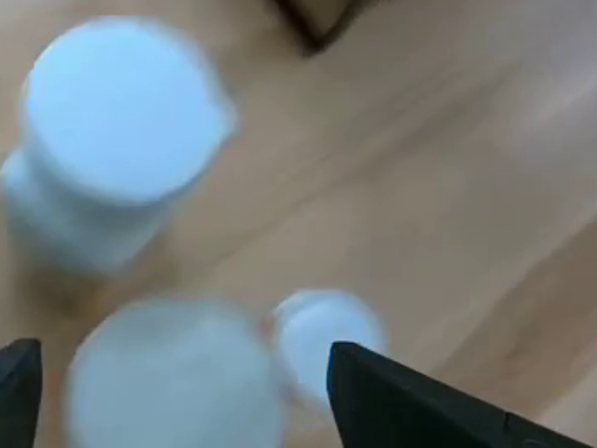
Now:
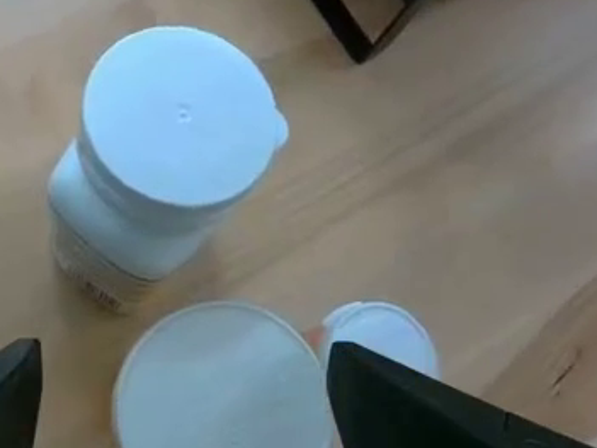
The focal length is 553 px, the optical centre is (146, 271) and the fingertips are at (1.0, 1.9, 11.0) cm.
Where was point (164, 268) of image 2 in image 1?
[113, 262]
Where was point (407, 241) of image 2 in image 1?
[359, 230]
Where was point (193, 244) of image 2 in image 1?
[140, 238]
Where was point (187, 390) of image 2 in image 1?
[136, 383]
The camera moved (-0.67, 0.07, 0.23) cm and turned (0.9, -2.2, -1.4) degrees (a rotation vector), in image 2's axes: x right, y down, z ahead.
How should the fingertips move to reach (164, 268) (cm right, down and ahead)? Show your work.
Match in image 1: (113, 262)
Lens distortion: small
Corrected for the turn = (113, 262) rotated by (-0.9, 2.2, 1.4) degrees = (134, 270)
Disparity in x = 134 − 164 = -30 px
Pixels from centre = 134 − 146 = -12 px
Depth = (focal length × move right − pixels from centre × move ahead) / disparity = (553 × (-0.67) − (-12) × 0.23) / (-30) = (-370.51 − (-2.76)) / (-30) = -367.75 / (-30) = 12.3 cm
Right of the camera = (x − centre x) × depth / focal length = (164 − 146) × 12.3 / 553 = 0.4 cm
Down from the camera = (y − centre y) × depth / focal length = (268 − 271) × 12.3 / 553 = -0.1 cm
Offset = (right, down, depth) − fingertips = (0.4, -0.1, 12.3) − (1.0, 1.9, 11.0) = (-0.6, -2.0, 1.3) cm
Would closing now pinch that exact spot? no
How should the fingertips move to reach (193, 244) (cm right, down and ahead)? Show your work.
Match in image 1: (140, 238)
Lens distortion: small
Corrected for the turn = (140, 238) rotated by (-0.9, 2.2, 1.4) degrees = (162, 247)
Disparity in x = 162 − 193 = -31 px
Pixels from centre = 162 − 146 = 16 px
Depth = (focal length × move right − pixels from centre × move ahead) / disparity = (553 × (-0.67) − 16 × 0.23) / (-31) = (-370.51 − 3.68) / (-31) = -374.19 / (-31) = 12.1 cm
Right of the camera = (x − centre x) × depth / focal length = (193 − 146) × 12.1 / 553 = 1.0 cm
Down from the camera = (y − centre y) × depth / focal length = (244 − 271) × 12.1 / 553 = -0.6 cm
Offset = (right, down, depth) − fingertips = (1.0, -0.6, 12.1) − (1.0, 1.9, 11.0) = (0.0, -2.5, 1.1) cm
Would closing now pinch that exact spot? no
